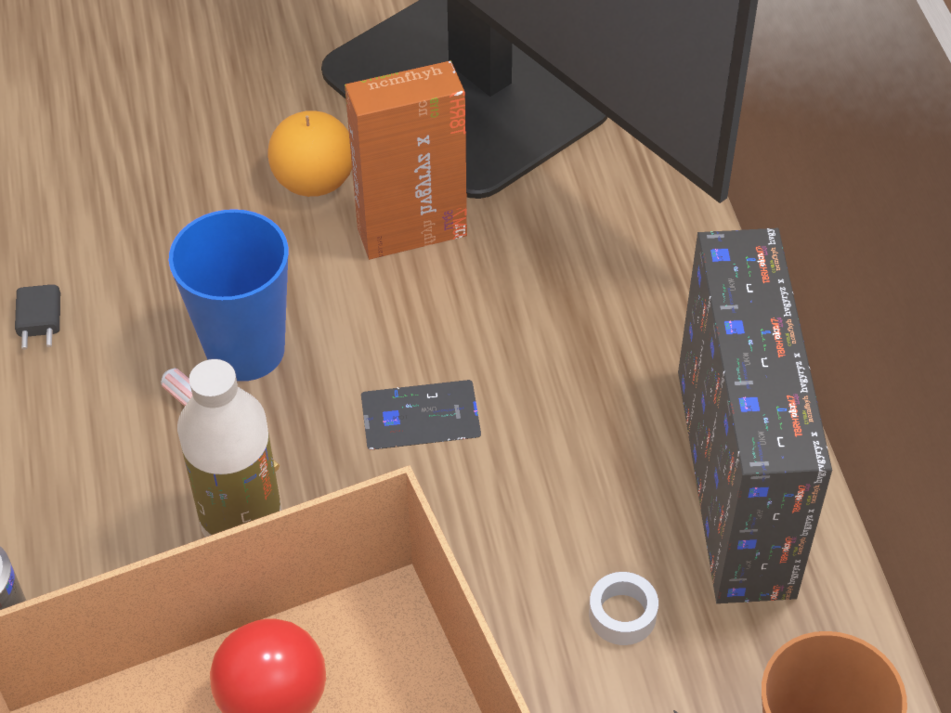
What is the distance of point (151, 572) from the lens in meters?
1.145

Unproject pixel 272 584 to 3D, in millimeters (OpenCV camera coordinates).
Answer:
(-138, 155, 1215)

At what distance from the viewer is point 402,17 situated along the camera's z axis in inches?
63.25

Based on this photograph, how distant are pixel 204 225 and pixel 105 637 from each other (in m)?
0.321

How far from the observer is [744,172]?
1.911 metres

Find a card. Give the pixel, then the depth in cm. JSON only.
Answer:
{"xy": [420, 414], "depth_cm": 135.2}

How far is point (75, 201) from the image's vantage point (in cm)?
148.7

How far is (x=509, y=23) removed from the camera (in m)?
1.434

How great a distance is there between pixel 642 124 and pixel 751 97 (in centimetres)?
50.8

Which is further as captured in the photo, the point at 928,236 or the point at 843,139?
the point at 843,139

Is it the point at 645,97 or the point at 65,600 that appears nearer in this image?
the point at 65,600

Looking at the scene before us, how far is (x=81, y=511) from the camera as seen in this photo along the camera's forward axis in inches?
51.27

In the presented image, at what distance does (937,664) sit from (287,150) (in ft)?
2.399

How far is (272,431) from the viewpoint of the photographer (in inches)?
52.93

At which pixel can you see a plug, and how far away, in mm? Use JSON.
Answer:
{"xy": [37, 312], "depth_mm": 1395}

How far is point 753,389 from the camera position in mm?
1162

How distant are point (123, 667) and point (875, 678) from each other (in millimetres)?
501

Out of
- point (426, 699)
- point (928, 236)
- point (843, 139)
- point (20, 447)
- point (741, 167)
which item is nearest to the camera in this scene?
point (426, 699)

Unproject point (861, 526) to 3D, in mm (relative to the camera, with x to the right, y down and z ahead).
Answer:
(278, 123, 1290)
